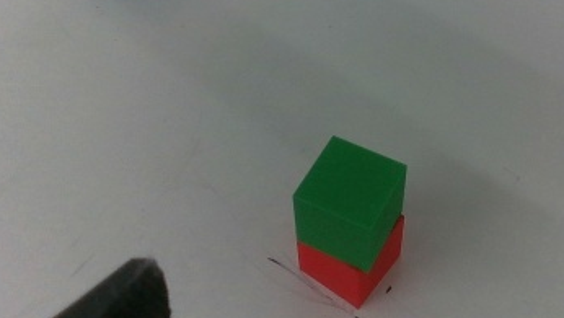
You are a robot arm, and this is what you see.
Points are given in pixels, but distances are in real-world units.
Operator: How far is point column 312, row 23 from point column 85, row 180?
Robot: Somewhere around 23.3 centimetres.
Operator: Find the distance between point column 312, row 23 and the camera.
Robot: Depth: 64.3 centimetres.
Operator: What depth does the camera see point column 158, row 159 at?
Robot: Somewhere near 56.4 centimetres.
